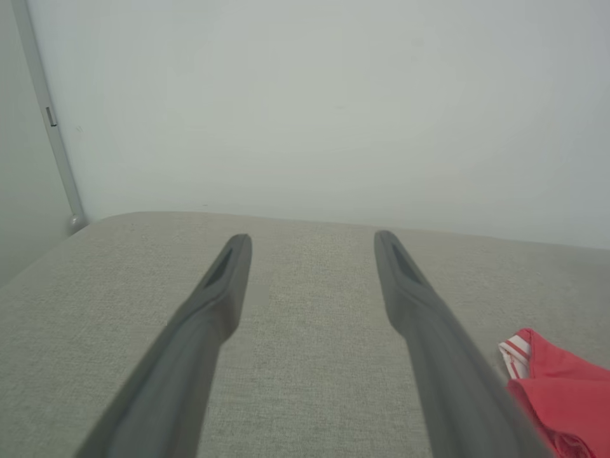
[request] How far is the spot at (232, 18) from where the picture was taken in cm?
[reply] 51.8cm
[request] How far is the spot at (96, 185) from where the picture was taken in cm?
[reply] 70.0cm
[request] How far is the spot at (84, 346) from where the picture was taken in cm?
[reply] 27.4cm
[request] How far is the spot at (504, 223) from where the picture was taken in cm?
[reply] 65.6cm
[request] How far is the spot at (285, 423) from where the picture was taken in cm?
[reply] 22.4cm
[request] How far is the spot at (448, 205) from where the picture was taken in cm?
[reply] 64.5cm
